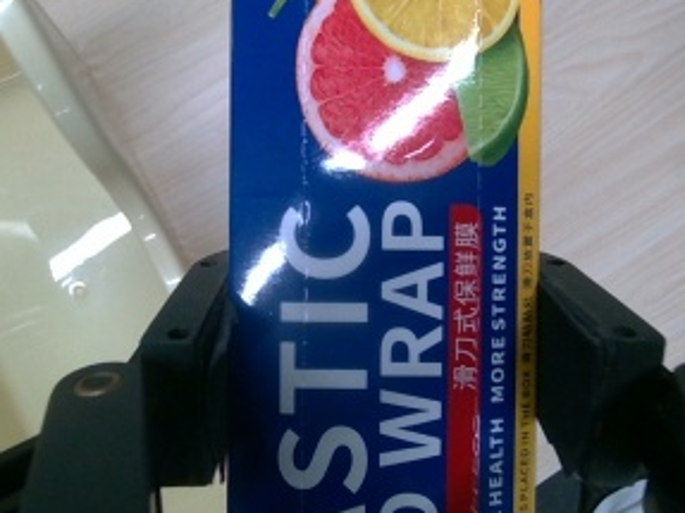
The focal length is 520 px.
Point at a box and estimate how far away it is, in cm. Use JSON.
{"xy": [385, 75], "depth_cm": 8.6}
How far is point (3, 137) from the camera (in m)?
0.329
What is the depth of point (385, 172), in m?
0.086
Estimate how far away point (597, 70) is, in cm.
38.4
